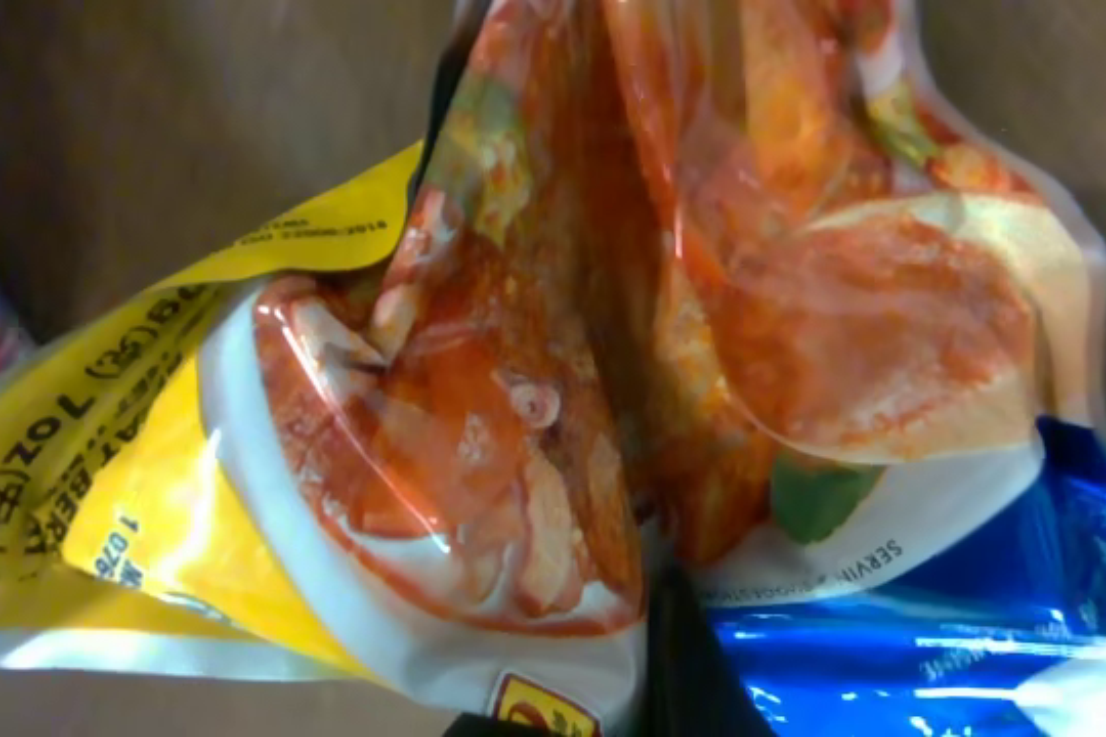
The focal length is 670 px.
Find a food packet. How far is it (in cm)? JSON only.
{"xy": [711, 347], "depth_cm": 8.7}
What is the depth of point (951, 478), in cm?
8.7
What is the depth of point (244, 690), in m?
0.107
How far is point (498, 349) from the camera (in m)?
0.067
